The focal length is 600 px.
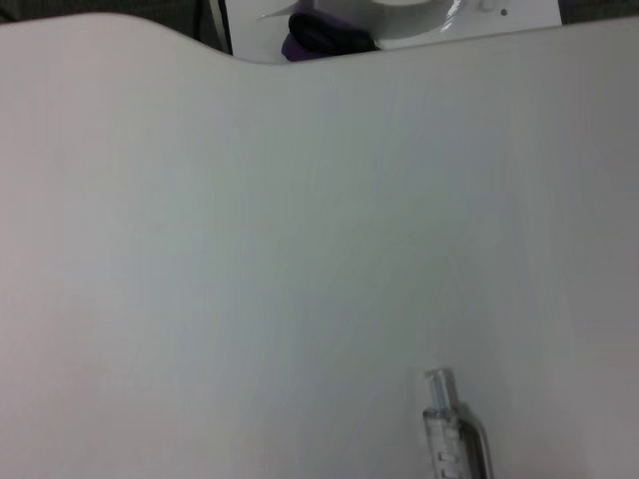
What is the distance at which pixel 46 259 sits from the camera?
0.188 m

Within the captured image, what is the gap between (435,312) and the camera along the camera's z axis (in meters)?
0.192

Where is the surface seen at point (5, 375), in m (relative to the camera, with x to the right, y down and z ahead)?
(-0.098, 0.041, 0.186)

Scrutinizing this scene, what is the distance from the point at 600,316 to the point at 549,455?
4.6 centimetres

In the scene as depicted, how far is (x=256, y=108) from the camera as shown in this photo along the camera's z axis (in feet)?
0.635

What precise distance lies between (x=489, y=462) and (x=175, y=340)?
0.104m

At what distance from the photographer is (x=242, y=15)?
0.693 meters

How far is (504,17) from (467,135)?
59.0cm

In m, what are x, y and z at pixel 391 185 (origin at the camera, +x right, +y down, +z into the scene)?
(0.021, -0.018, 0.194)

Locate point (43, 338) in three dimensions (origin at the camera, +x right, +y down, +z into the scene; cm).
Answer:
(-8.7, 3.0, 18.7)

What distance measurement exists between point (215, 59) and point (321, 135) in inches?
1.63

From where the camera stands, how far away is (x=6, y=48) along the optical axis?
191 millimetres

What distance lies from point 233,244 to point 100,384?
59mm

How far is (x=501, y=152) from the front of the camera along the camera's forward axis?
0.196m

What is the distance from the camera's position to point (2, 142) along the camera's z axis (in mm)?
190

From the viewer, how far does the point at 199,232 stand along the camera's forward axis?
191mm

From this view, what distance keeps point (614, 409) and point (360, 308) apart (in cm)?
8.6

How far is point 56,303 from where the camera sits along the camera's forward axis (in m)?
0.188
